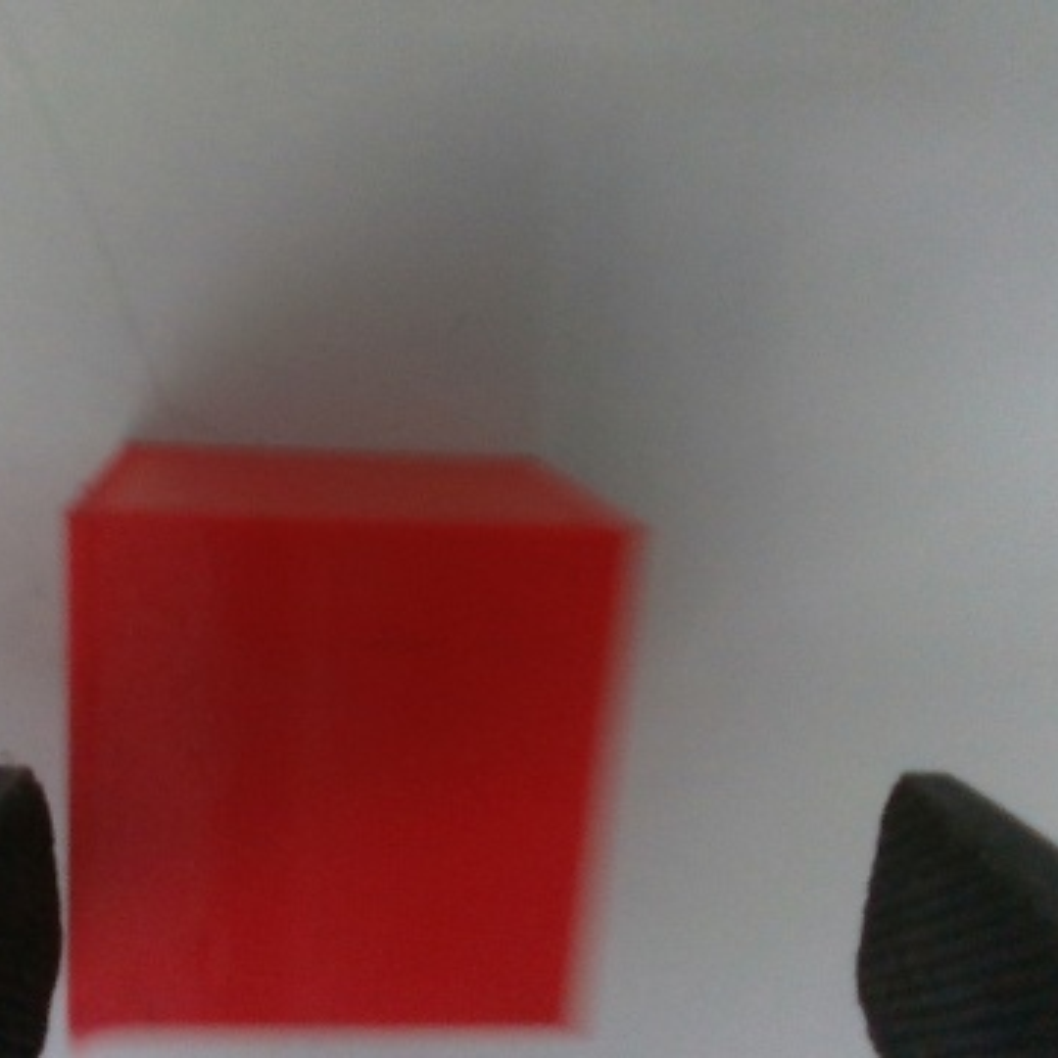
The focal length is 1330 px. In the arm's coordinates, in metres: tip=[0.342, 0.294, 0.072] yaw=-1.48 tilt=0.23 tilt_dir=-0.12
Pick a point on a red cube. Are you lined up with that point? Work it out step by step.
Red cube: pixel (345, 747)
Going straight down, the gripper lands at: (441, 823)
Offset right in the image ≈ -0.010 m
Offset up in the image ≈ 0.008 m
Image right, in the arm's axes = (cos(yaw), sin(yaw)) = (cos(-1.48), sin(-1.48)) = (0.091, -0.996)
Image up, in the arm's axes = (-sin(yaw), cos(yaw)) = (0.996, 0.091)
Move = offset right · image right + offset up · image up = -0.010 · (0.091, -0.996) + 0.008 · (0.996, 0.091) = (0.007, 0.011) m
New position = tip + move = (0.342, 0.294) + (0.007, 0.011) = (0.349, 0.305) m
Length of the move = √(0.007² + 0.011²) = 0.013 m
Lined up (within 0.02 m)? 0.013 < 0.02, so yes
